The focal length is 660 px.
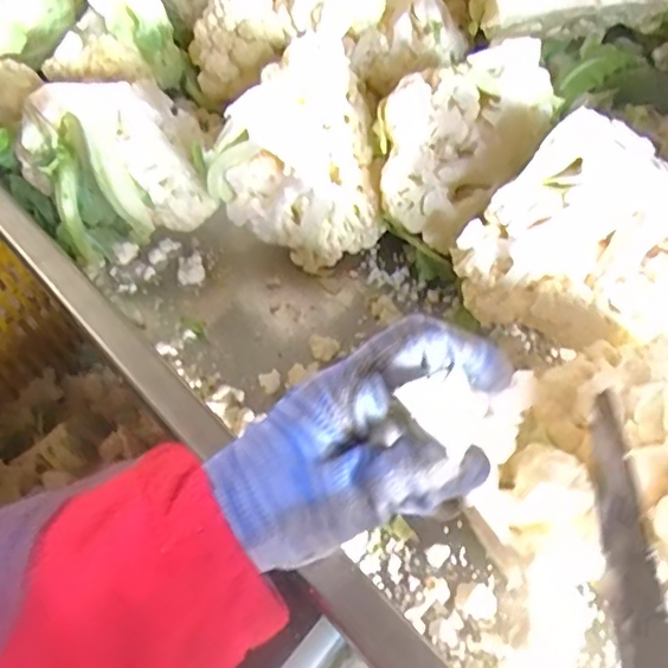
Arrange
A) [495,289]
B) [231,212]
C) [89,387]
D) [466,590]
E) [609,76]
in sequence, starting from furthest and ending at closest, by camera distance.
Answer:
[89,387]
[609,76]
[231,212]
[495,289]
[466,590]

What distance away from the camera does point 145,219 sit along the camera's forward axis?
38.2cm

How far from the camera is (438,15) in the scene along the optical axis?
484mm

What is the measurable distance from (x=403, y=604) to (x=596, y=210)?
0.723ft

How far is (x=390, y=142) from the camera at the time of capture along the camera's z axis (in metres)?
0.405

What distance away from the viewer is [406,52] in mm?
485

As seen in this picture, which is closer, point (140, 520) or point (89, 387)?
point (140, 520)

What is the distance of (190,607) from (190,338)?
205 millimetres

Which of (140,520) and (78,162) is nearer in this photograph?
(140,520)

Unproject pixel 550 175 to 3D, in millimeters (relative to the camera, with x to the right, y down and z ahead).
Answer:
(112, -82, 343)

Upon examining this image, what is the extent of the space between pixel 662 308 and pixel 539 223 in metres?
0.078

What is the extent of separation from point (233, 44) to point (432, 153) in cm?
16.3

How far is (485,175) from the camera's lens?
39.7cm

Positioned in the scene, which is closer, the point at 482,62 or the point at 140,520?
the point at 140,520

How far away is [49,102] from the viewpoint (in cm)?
36.8

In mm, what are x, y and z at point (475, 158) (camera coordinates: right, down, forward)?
(83, -103, 390)

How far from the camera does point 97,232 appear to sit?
41.5 cm

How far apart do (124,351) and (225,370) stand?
60 mm

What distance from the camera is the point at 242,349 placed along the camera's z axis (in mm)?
400

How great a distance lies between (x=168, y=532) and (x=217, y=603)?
0.030m

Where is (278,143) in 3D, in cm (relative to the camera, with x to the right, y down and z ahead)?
(-3.2, -10.9, 38.1)

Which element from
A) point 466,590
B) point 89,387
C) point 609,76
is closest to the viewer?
point 466,590

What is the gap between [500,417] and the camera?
285 millimetres
